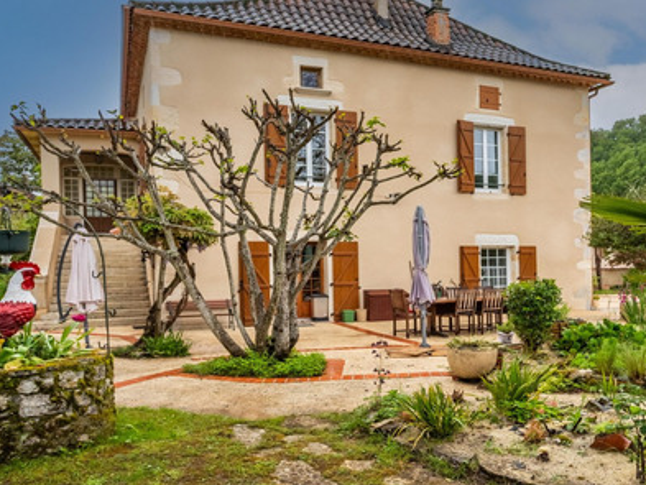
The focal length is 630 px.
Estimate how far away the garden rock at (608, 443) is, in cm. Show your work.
Endpoints: (591, 442), (631, 444)
True size ≈ 27.1 cm
Size in pixels = sqrt((631 - 591)^2 + (444 - 442)^2) = 40 px
Depth = focal length * true size / size in pixels = 630 * 27.1 / 40 = 426.8 cm
